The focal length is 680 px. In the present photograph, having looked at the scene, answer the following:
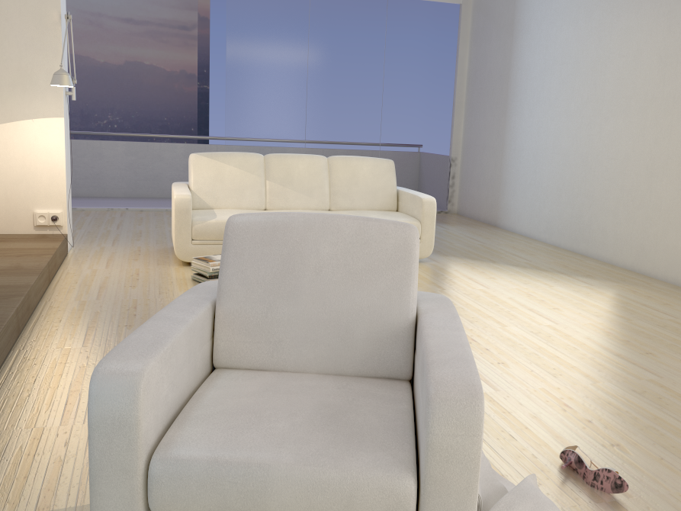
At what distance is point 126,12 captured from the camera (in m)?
13.1

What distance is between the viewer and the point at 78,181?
894 cm

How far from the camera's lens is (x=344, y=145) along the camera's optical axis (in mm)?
8658

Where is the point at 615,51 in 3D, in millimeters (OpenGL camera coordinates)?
(2476, 1835, -5988)

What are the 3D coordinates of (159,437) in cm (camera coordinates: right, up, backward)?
(-45, -45, -171)

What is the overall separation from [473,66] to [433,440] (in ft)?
25.8

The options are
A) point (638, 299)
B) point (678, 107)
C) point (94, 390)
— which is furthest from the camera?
point (678, 107)

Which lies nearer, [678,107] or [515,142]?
[678,107]

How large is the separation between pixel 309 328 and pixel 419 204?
12.5ft

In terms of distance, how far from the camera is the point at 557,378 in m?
3.20

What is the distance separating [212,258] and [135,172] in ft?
15.7

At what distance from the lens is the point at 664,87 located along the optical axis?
5417mm

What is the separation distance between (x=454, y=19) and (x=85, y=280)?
20.0 feet

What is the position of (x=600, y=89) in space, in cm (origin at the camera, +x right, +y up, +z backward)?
(242, 154, -620)

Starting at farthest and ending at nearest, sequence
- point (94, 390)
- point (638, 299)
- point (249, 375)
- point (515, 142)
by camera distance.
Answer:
point (515, 142) > point (638, 299) > point (249, 375) > point (94, 390)

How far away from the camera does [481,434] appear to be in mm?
1521

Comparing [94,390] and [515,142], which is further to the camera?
[515,142]

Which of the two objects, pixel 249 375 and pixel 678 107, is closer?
pixel 249 375

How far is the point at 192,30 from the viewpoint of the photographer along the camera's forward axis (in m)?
14.5

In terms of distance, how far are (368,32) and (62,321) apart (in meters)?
5.95

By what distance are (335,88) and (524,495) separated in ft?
24.0

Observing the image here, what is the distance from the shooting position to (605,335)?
3.91 meters

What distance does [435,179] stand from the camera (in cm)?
909
